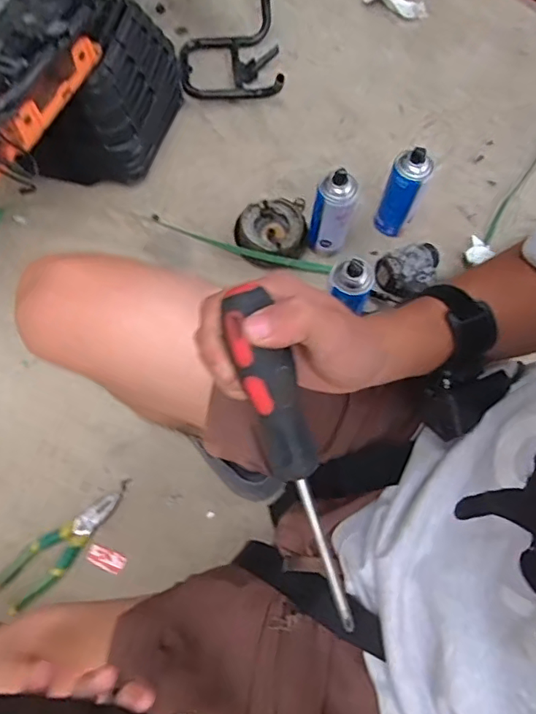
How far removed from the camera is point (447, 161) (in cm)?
109.2

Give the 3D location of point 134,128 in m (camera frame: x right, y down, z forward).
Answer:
(-0.225, -0.384, 0.925)

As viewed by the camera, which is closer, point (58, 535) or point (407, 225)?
point (58, 535)

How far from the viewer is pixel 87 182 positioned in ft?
3.410

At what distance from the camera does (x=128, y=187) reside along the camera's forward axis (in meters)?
1.026

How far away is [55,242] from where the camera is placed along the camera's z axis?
38.04 inches

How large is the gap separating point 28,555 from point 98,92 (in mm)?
699

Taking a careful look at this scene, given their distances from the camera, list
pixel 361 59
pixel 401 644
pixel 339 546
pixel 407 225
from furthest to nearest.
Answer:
pixel 361 59
pixel 407 225
pixel 339 546
pixel 401 644

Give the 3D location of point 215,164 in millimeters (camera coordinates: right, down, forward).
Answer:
(-101, -373, 1067)

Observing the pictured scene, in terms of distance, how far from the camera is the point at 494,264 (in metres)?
0.394

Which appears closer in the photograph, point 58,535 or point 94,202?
point 58,535

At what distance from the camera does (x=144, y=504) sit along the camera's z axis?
0.808 metres

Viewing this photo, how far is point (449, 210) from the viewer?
1044mm

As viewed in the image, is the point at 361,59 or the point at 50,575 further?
the point at 361,59

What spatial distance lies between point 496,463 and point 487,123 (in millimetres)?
1019

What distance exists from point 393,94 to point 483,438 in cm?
100.2

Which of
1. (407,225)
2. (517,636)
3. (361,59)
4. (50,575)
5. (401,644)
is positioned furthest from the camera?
(361,59)

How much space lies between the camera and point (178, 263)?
3.206 ft

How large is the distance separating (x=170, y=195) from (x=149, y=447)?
47.7 centimetres

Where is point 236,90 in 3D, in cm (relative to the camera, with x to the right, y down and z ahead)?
(-6.3, -52.9, 109.5)

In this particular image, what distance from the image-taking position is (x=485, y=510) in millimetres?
360

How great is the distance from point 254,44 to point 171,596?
1113mm

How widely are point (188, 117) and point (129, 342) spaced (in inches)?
31.95
